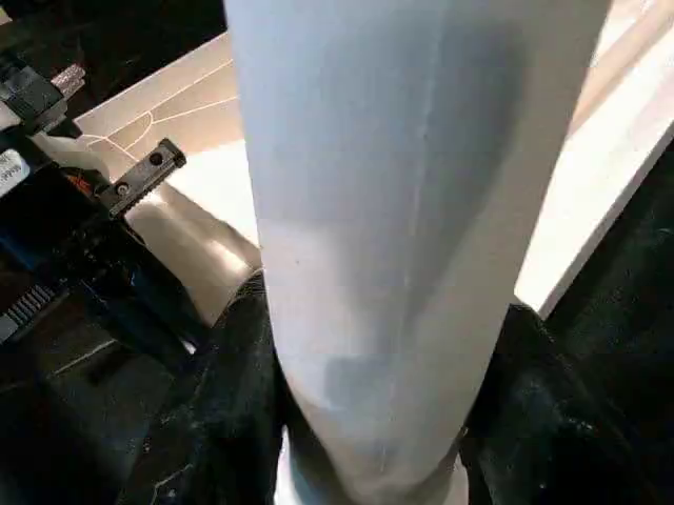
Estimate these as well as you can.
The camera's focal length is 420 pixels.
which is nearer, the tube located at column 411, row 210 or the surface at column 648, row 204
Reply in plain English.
The tube located at column 411, row 210, by the look of it.
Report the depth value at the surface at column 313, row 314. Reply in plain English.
2.3 inches or so.
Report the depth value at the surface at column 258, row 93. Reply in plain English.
Depth: 1.8 inches.
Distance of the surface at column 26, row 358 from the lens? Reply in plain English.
I'd estimate 9.0 inches.
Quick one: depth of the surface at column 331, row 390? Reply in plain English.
That's 2.6 inches.
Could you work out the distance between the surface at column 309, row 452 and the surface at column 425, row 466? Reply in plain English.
Best guess: 0.9 inches.
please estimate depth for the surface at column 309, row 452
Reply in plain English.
Maybe 3.2 inches.
